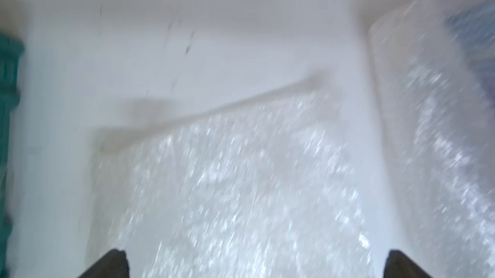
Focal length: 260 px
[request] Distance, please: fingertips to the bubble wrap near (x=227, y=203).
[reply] 19.1 centimetres
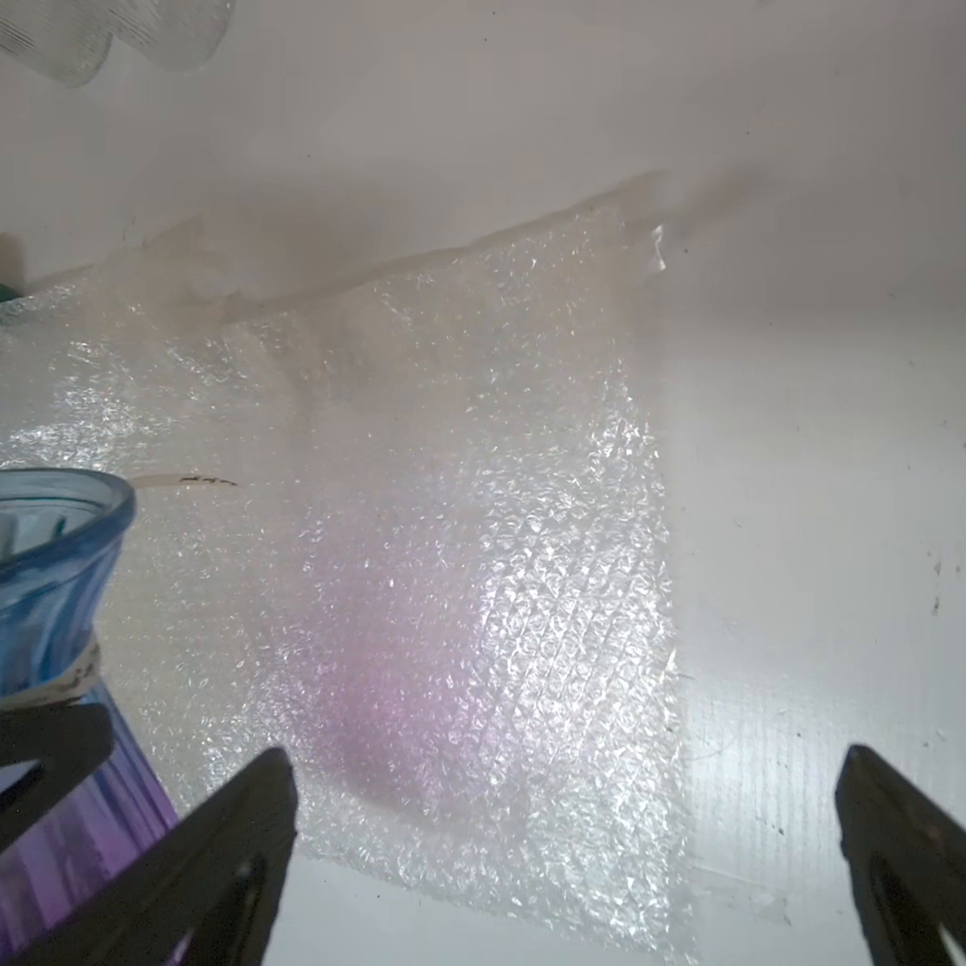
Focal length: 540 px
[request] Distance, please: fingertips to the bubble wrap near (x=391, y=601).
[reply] 20.3 centimetres
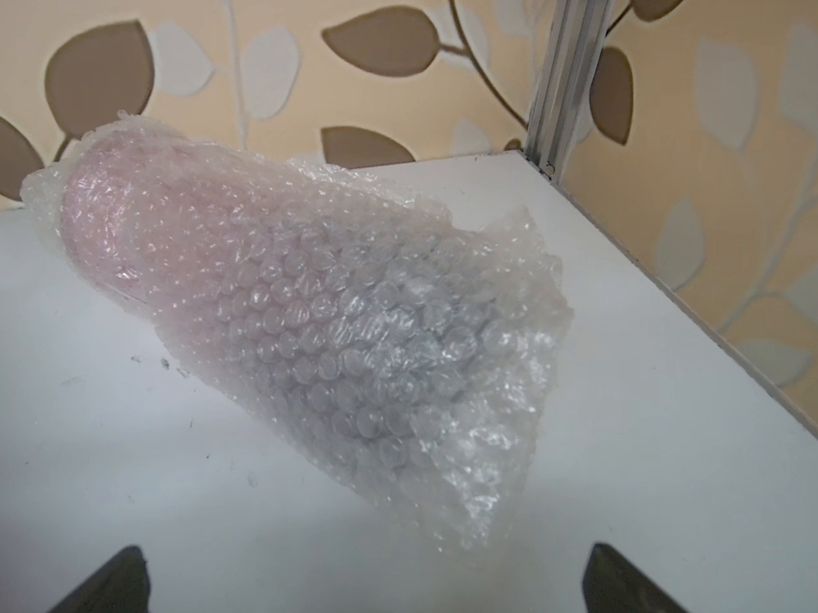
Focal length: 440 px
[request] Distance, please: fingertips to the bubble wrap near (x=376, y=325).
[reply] 8.0 centimetres
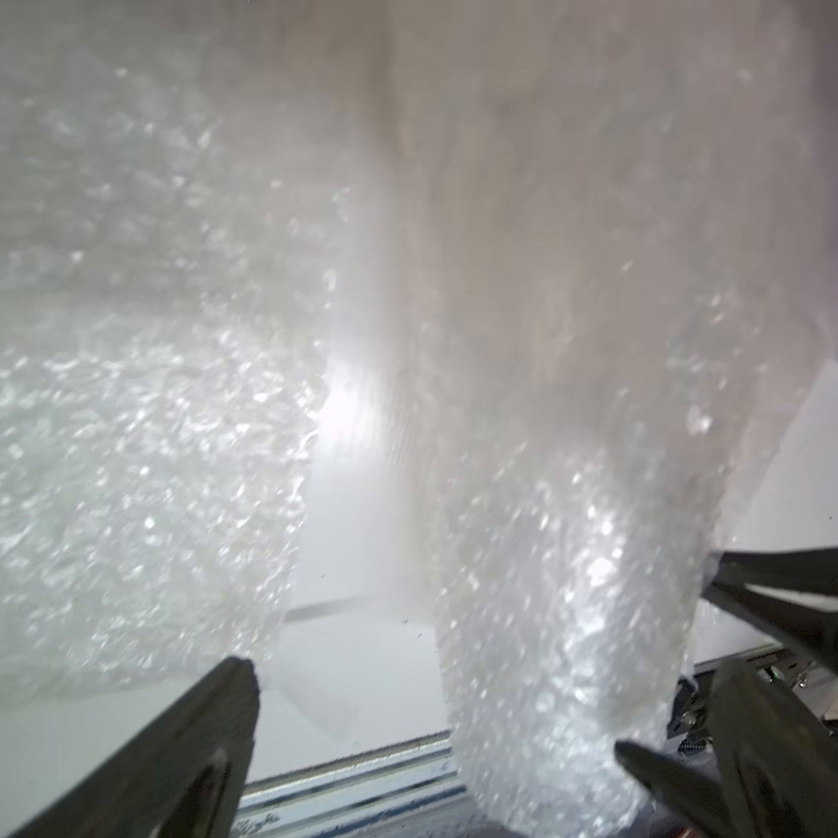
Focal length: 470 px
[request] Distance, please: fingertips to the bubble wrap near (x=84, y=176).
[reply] 13.9 centimetres
